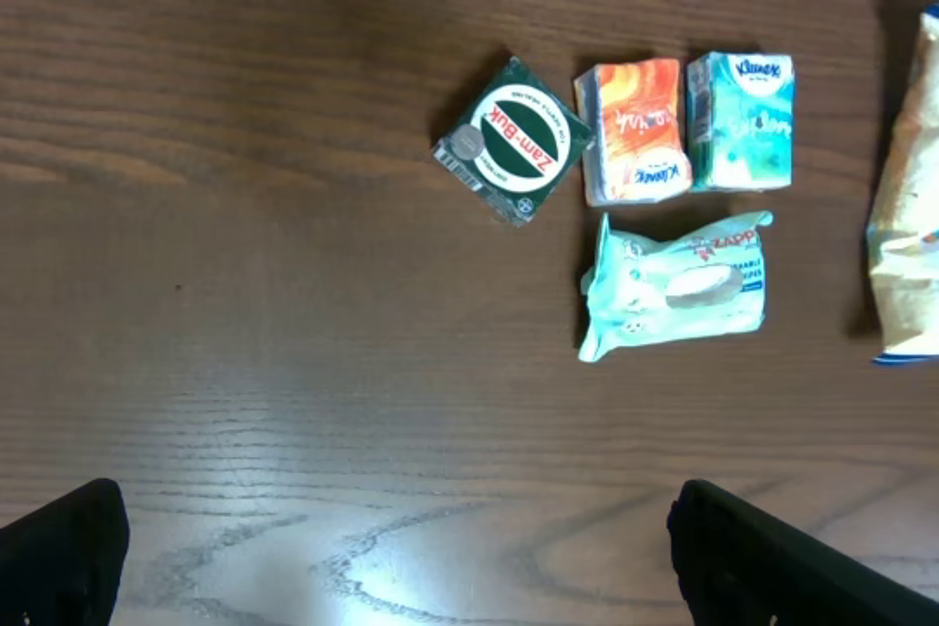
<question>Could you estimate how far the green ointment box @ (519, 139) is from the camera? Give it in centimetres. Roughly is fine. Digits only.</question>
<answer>30</answer>
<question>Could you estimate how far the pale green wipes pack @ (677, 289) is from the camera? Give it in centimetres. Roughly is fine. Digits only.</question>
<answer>30</answer>
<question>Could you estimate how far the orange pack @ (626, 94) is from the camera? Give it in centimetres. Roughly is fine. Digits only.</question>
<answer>30</answer>
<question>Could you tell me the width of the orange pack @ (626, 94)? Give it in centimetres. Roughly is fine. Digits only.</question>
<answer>5</answer>
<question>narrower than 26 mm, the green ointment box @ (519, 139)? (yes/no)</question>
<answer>No</answer>
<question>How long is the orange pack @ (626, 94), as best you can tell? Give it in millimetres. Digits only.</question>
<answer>72</answer>
